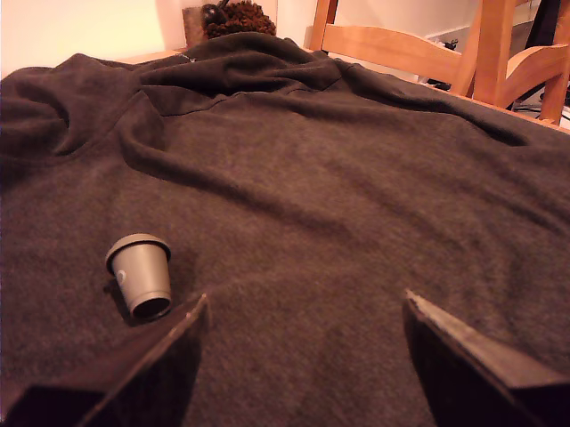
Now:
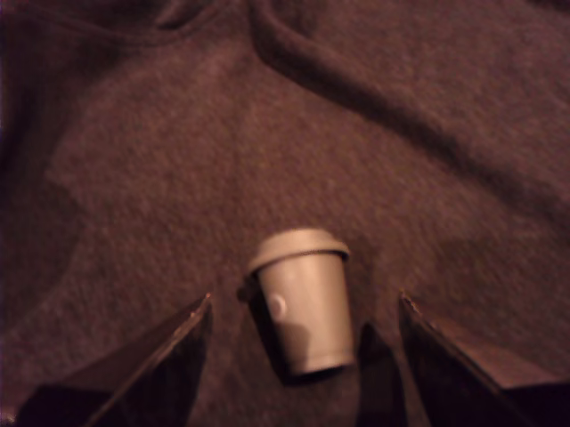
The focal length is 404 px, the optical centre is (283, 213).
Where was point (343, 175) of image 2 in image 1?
[180, 220]
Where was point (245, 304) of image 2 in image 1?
[108, 294]
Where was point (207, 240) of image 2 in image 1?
[85, 265]
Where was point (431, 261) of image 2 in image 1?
[232, 255]
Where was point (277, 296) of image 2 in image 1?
[120, 271]
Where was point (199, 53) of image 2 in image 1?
[85, 167]
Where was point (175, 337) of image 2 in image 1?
on the gripper
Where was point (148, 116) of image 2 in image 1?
[46, 205]
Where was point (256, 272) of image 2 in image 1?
[110, 263]
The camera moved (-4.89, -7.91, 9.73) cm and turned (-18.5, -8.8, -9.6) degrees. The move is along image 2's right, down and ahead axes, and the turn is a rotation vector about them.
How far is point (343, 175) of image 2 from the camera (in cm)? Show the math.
In image 1: (180, 220)
Lens distortion: small
Corrected for the turn = (180, 220) rotated by (18.5, 8.8, 9.6) degrees = (252, 75)
Parallax in y = 75 − 175 = -100 px
Pixels from centre = 75 − 213 = -138 px
Depth = (focal length × move down − pixels from centre × move ahead) / parallax = (404 × (-7.91) − (-138) × 9.73) / (-100) = (-3195.64 − (-1342.74)) / (-100) = -1852.9 / (-100) = 18.5 cm
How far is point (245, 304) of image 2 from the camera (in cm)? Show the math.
In image 1: (108, 294)
Lens distortion: small
Corrected for the turn = (108, 294) rotated by (18.5, 8.8, 9.6) degrees = (178, 138)
Parallax in y = 138 − 304 = -166 px
Pixels from centre = 138 − 213 = -75 px
Depth = (focal length × move down − pixels from centre × move ahead) / parallax = (404 × (-7.91) − (-75) × 9.73) / (-166) = (-3195.64 − (-729.75)) / (-166) = -2465.89 / (-166) = 14.9 cm
